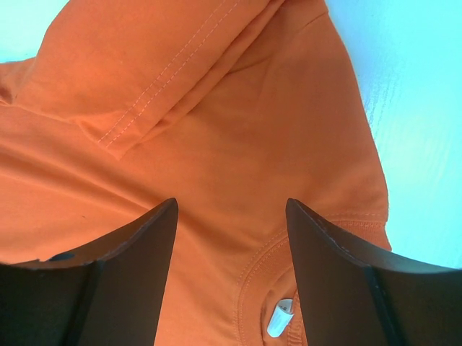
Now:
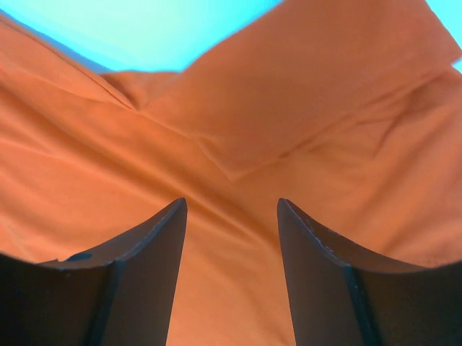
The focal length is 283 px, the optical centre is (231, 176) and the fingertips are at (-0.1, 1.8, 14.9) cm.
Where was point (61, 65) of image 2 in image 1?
out of view
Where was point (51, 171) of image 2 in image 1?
out of view
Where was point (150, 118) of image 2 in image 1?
[25, 109]
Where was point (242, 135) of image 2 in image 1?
[116, 109]
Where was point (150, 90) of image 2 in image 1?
[19, 80]
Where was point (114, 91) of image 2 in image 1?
out of view
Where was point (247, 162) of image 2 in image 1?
[125, 137]
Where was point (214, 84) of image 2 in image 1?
[72, 60]
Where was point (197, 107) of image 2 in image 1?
[64, 89]
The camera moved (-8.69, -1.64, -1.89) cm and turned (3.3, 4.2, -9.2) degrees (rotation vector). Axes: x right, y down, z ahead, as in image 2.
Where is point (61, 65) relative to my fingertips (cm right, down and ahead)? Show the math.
In image 1: out of view, so can't triangulate
Depth ≈ 21.0 cm
Right of the camera ≈ -12.8 cm
Down from the camera ≈ -8.4 cm
Offset = (right, down, depth) − fingertips = (-12.8, -8.4, 21.0) − (-0.1, 1.8, 14.9) = (-12.7, -10.2, 6.1) cm
If I closed now, would that point be between the fingertips? no
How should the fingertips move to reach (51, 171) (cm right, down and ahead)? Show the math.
In image 1: out of view, so can't triangulate
Depth ≈ 25.4 cm
Right of the camera ≈ -16.4 cm
Down from the camera ≈ -0.5 cm
Offset = (right, down, depth) − fingertips = (-16.4, -0.5, 25.4) − (-0.1, 1.8, 14.9) = (-16.3, -2.3, 10.5) cm
If I closed now, would that point be between the fingertips? no
